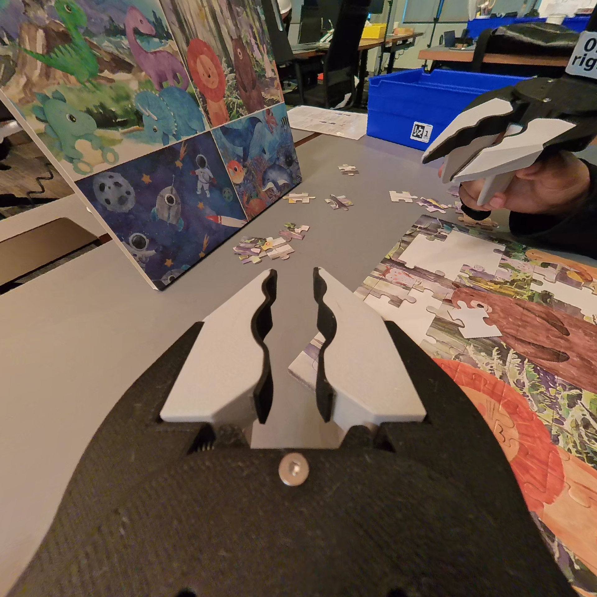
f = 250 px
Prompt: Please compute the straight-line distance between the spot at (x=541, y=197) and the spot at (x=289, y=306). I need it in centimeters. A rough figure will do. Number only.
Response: 28

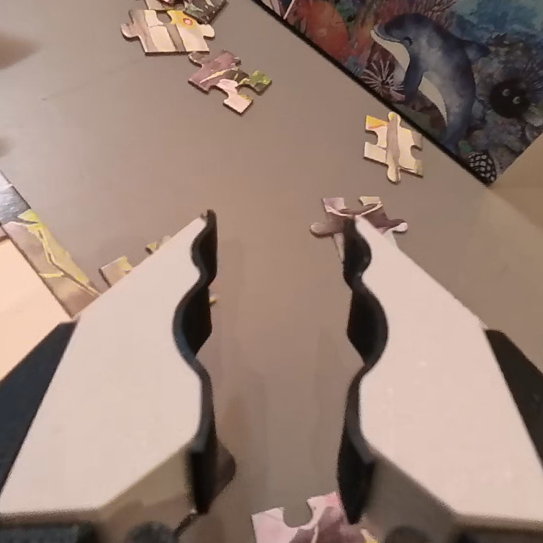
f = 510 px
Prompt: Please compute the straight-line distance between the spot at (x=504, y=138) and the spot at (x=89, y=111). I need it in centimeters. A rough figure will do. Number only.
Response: 21

